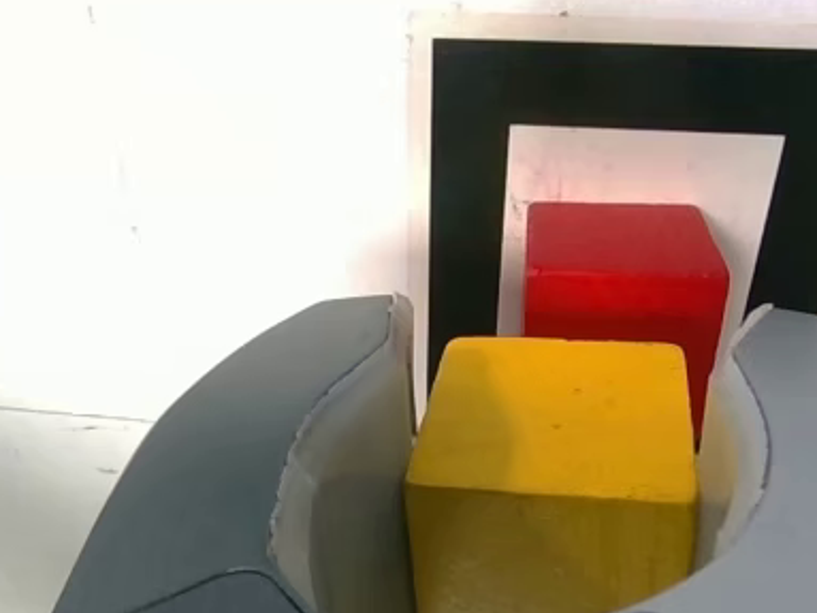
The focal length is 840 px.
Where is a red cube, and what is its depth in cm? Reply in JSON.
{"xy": [615, 272], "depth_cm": 16.5}
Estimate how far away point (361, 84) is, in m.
0.191
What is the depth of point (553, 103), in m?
0.188
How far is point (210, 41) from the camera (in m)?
0.191
